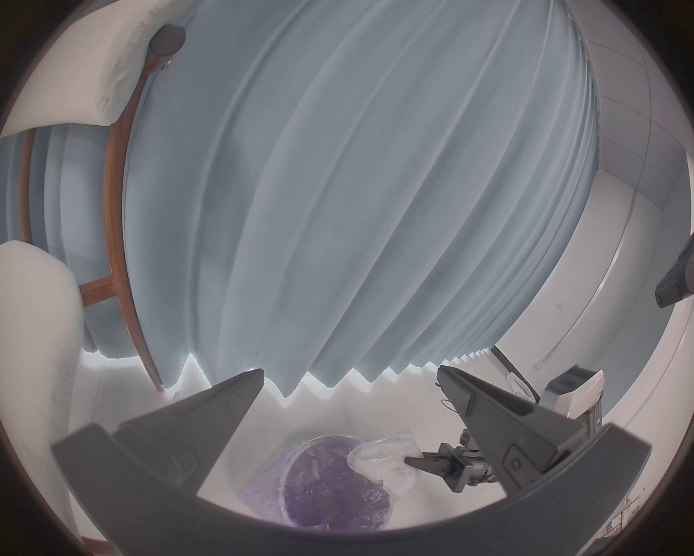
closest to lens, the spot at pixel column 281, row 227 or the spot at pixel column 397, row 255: spot at pixel column 281, row 227
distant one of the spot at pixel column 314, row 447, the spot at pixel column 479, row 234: spot at pixel column 479, row 234
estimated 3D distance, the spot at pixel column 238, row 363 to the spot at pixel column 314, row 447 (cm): 30.7
